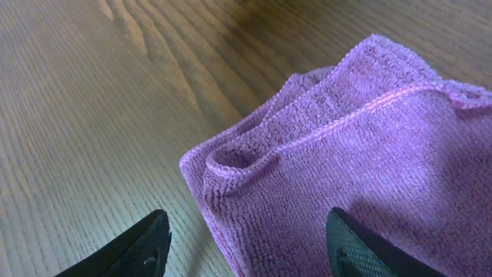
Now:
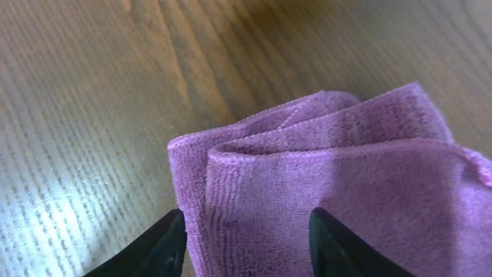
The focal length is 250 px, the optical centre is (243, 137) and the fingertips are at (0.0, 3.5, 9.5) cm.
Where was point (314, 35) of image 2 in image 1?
[298, 21]
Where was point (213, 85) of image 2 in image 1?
[216, 89]
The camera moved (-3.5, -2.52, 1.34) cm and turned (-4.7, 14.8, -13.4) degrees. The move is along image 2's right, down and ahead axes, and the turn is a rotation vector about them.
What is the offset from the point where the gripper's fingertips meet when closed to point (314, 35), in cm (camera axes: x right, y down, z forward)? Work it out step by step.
Same point in image 1: (298, 21)
Lens distortion: small
Corrected for the turn = (298, 21) rotated by (4.7, -14.8, 13.4) degrees = (262, 9)
Shift in x = 262 - 314 = -52 px
Pixels from centre = 262 - 243 = 19 px
Depth = (focal length * move right - pixels from centre * move ahead) / shift = (250 * (-3.5) - 19 * 1.34) / (-52) = (-875 - 25.46) / (-52) = -900.46 / (-52) = 17.3 cm
Right of the camera = (x - centre x) * depth / focal length = (314 - 243) * 17.3 / 250 = 4.9 cm
Down from the camera = (y - centre y) * depth / focal length = (35 - 137) * 17.3 / 250 = -7.1 cm
From the fingertips = (right, down, depth) - fingertips = (4.9, -7.1, 17.3) - (0.0, 3.5, 9.5) = (4.9, -10.6, 7.8) cm
Between the fingers? no
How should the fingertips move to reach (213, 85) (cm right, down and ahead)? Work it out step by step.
Same point in image 1: (216, 89)
Lens distortion: small
Corrected for the turn = (216, 89) rotated by (4.7, -14.8, 13.4) degrees = (162, 51)
Shift in x = 162 - 213 = -51 px
Pixels from centre = 162 - 243 = -81 px
Depth = (focal length * move right - pixels from centre * move ahead) / shift = (250 * (-3.5) - (-81) * 1.34) / (-51) = (-875 - (-108.54)) / (-51) = -766.46 / (-51) = 15.0 cm
Right of the camera = (x - centre x) * depth / focal length = (213 - 243) * 15.0 / 250 = -1.8 cm
Down from the camera = (y - centre y) * depth / focal length = (85 - 137) * 15.0 / 250 = -3.1 cm
From the fingertips = (right, down, depth) - fingertips = (-1.8, -3.1, 15.0) - (0.0, 3.5, 9.5) = (-1.8, -6.6, 5.5) cm
Between the fingers? no
